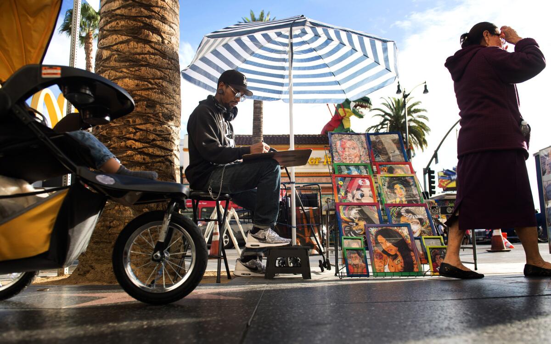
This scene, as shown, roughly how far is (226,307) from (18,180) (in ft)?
4.42

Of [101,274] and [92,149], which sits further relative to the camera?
[101,274]

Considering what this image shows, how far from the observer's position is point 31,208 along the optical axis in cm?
200

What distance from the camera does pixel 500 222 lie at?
333 centimetres

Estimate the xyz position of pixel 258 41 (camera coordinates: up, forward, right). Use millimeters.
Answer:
(2122, 6469, -273)

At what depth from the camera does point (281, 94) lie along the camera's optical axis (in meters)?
7.16

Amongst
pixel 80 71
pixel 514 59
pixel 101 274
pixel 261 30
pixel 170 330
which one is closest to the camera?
pixel 170 330

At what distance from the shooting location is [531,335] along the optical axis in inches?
55.8

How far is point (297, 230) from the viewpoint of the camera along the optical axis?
6652mm

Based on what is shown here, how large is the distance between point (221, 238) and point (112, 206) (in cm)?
119

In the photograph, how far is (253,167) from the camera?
12.8 feet

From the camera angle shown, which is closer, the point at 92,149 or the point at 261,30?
the point at 92,149

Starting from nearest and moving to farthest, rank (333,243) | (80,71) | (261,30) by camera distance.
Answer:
(80,71)
(261,30)
(333,243)

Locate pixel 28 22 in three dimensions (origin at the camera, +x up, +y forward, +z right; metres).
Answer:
(1.03, 2.74, -1.71)

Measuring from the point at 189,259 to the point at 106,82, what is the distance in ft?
3.70

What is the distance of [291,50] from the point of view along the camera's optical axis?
6.10 m

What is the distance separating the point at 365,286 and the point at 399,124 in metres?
41.5

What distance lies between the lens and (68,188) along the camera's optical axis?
6.93 feet

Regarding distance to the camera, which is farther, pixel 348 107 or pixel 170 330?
pixel 348 107

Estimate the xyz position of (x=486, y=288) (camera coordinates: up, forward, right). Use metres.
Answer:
(-0.79, 2.71, 1.44)

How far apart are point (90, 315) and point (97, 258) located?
7.70 feet

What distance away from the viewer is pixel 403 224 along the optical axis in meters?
4.52

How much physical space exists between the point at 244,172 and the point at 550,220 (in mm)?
3847
